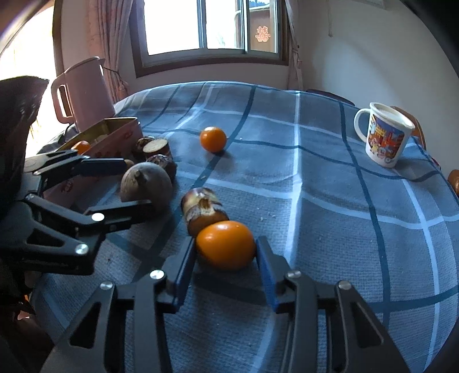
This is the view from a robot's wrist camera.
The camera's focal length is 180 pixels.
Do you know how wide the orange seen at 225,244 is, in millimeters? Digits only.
35

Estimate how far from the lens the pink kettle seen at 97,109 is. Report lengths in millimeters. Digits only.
360

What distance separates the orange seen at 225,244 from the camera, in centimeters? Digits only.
10.3

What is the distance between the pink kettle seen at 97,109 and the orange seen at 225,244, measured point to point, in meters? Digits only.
0.524

